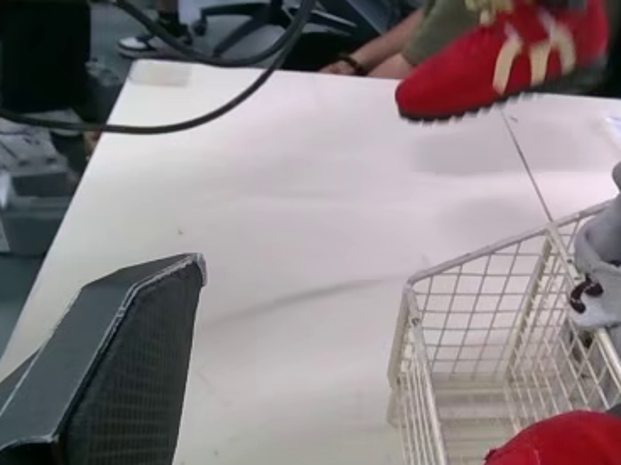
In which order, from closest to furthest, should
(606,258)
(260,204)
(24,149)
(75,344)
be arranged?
(75,344) → (606,258) → (260,204) → (24,149)

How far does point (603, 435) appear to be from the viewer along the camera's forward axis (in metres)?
0.17

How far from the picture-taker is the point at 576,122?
25.83 inches

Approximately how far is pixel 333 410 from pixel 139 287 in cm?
30.7

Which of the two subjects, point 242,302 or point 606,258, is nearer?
point 606,258

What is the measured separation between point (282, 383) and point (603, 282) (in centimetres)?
19.8

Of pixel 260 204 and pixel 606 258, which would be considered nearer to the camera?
pixel 606 258

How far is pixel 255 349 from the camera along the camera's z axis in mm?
407

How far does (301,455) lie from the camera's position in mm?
349

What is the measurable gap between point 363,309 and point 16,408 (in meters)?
0.38

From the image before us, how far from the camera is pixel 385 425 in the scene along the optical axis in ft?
1.19

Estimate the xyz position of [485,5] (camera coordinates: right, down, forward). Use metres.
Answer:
(0.087, -0.113, 0.325)

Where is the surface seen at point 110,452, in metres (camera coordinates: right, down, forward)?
(-0.021, 0.023, 0.070)

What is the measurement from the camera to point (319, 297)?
443 mm

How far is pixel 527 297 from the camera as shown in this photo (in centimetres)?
35.0

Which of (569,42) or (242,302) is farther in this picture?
(242,302)

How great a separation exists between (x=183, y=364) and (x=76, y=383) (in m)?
0.03

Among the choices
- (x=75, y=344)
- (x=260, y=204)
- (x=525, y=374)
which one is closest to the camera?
(x=75, y=344)

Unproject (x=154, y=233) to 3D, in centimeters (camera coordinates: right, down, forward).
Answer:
(-11.3, 0.1, 49.7)

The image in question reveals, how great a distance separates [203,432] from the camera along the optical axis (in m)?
0.36

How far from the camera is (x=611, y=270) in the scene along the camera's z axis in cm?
25.5

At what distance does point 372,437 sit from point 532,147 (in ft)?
1.19
